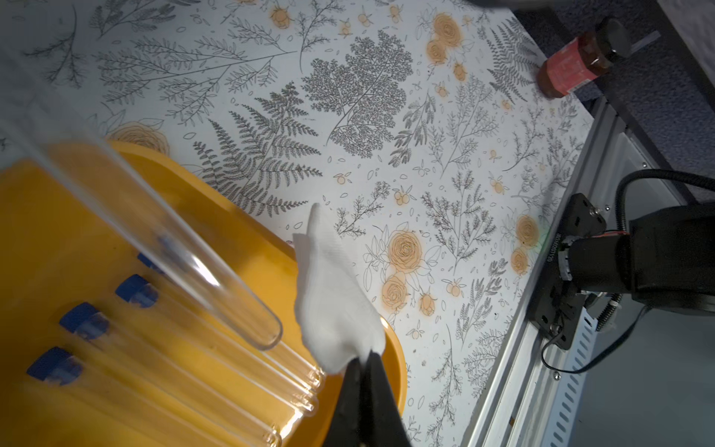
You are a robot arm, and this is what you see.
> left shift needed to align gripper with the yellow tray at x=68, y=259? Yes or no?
Yes.
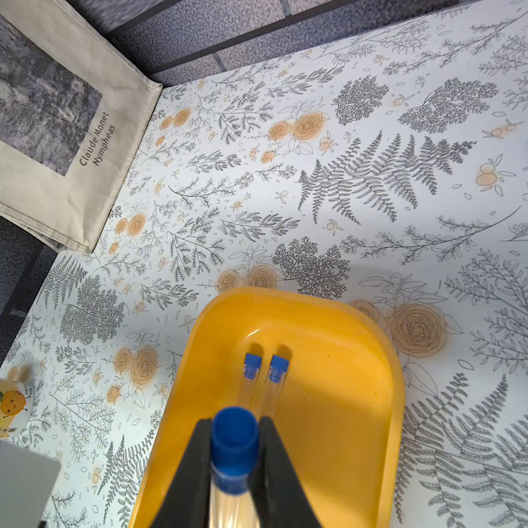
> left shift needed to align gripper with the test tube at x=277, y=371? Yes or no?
No.
